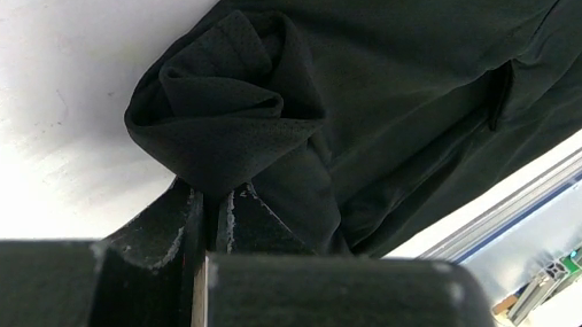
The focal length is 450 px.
1. Hey, is the black cloth seen at x=375, y=80 within 4cm of your fingertips right now?
no
